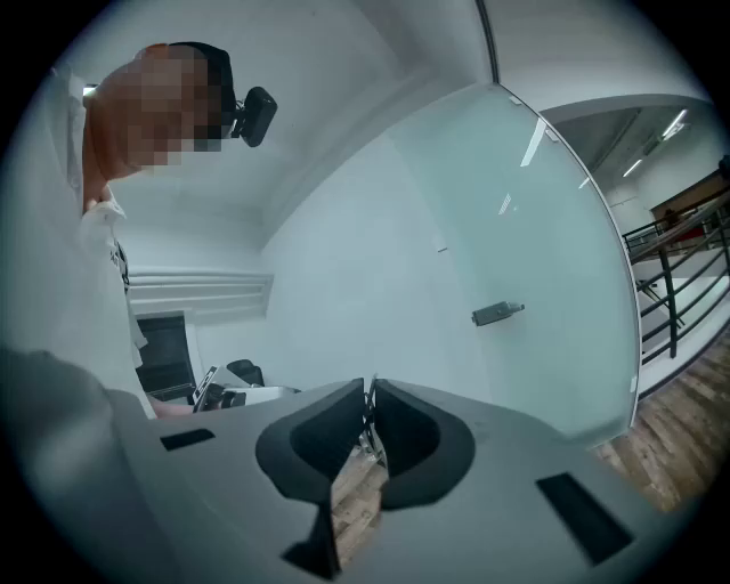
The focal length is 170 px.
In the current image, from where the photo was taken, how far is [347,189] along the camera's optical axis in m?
1.273

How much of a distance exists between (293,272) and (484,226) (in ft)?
5.387

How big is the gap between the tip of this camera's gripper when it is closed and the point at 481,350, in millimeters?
858

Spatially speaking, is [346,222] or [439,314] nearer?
[439,314]

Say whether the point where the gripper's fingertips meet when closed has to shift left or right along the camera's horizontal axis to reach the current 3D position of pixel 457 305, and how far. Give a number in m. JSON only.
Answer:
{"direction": "right", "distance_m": 0.461}

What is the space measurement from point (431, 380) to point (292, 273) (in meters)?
1.558

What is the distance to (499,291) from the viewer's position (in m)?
0.668

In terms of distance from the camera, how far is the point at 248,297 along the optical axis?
210.2 cm

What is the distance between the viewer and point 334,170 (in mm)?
1382

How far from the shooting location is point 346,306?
124.1 centimetres

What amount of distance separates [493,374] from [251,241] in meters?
3.078

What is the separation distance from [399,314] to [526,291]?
65.9cm

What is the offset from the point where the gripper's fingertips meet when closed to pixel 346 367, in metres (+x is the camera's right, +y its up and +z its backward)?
(-0.154, -0.510, -1.121)

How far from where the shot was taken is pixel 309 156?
1.675 m

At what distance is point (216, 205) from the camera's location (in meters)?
1.972

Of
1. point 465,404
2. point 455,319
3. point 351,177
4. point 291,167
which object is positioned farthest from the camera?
point 291,167

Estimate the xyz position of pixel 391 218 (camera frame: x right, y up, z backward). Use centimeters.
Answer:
(15.3, 47.5, -103.7)

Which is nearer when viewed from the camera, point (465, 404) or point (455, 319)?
point (465, 404)

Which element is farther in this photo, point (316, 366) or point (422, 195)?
point (316, 366)

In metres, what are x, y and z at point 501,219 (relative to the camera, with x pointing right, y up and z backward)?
(0.623, 0.343, -0.648)

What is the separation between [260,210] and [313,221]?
1735mm

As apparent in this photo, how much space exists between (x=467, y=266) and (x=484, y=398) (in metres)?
0.676

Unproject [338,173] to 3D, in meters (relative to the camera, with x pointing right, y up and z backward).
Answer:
(-0.263, 1.065, -1.347)

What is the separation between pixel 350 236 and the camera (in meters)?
1.233

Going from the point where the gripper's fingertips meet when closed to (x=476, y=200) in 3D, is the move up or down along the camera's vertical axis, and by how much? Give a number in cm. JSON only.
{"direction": "up", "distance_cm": 51.3}

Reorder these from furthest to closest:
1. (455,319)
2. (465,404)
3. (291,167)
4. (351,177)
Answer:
(291,167) > (351,177) > (455,319) > (465,404)

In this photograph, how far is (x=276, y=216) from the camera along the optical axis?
6.603 feet
